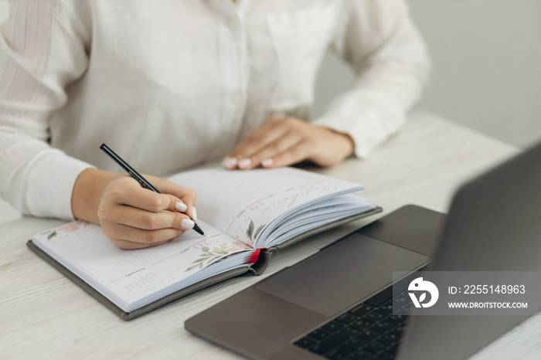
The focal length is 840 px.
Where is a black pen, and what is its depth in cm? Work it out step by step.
Location: (137, 176)
Opposite edges: (101, 144), (204, 234)
Size in the image = √((204 - 101)² + (234 - 144)²) = 137 px
Actual size ≈ 13.2 cm
Distance from the camera = focal length × actual size / size in the image = 840 × 13.2 / 137 = 80.9 cm
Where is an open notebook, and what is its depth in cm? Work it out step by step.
Location: (214, 254)
Opposite edges: (69, 276), (359, 189)
Size in the image = √((359 - 69)² + (276 - 189)²) = 303 px
Actual size ≈ 29.1 cm
Distance from the camera = focal length × actual size / size in the image = 840 × 29.1 / 303 = 80.7 cm
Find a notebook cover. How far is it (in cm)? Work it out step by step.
Location: (199, 284)
Opposite edges: (85, 290), (379, 210)
Size in the image = √((379 - 85)² + (290 - 210)²) = 305 px
Actual size ≈ 27.5 cm
Distance from the camera = focal length × actual size / size in the image = 840 × 27.5 / 305 = 75.7 cm
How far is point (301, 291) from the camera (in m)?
0.739
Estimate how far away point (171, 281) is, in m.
0.738
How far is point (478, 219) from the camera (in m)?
0.581
